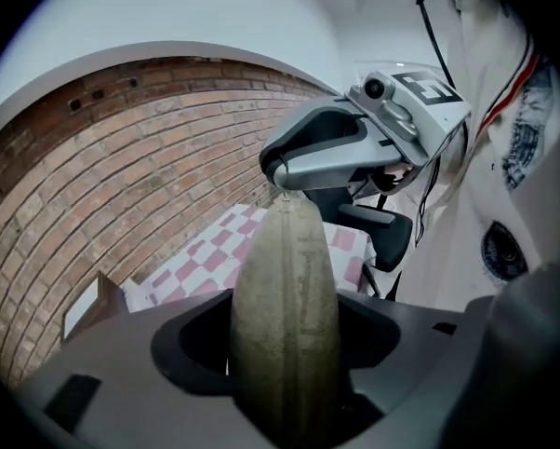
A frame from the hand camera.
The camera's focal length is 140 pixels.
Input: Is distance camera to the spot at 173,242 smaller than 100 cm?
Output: Yes.
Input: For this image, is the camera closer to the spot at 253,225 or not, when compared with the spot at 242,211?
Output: Yes.
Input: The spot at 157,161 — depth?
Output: About 35.5 cm.
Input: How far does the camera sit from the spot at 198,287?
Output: About 36.3 cm.
